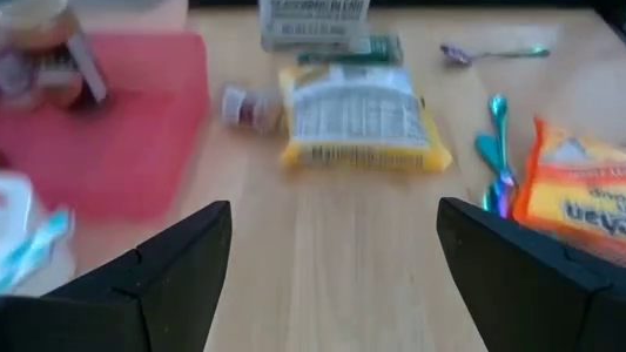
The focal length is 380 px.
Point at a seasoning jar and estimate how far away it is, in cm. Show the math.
Position in the image: (36, 19)
Endpoints: (27, 65), (85, 39)
Size in pixels = sqrt((85 - 27)^2 + (65 - 39)^2) = 64 px
Physical size ≈ 5.4 cm
Distance from the camera = focal length * physical size / size in pixels = 380 * 5.4 / 64 = 32.1 cm
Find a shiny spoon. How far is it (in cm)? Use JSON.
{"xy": [459, 58], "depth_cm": 42.6}
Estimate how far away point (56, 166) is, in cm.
35.3
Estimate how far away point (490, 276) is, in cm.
8.2
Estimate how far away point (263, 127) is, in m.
0.35
